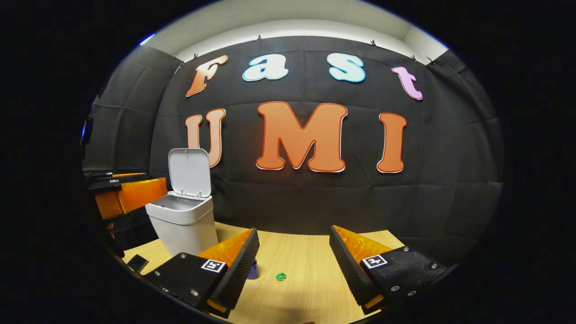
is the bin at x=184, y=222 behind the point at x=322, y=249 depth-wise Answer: No.
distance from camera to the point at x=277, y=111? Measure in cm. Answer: 63.9 cm.
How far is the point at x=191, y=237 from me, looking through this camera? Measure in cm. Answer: 36.3 cm.
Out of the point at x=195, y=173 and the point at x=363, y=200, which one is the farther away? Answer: The point at x=363, y=200.
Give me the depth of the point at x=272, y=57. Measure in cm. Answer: 60.5 cm.
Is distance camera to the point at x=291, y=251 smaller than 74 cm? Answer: Yes.
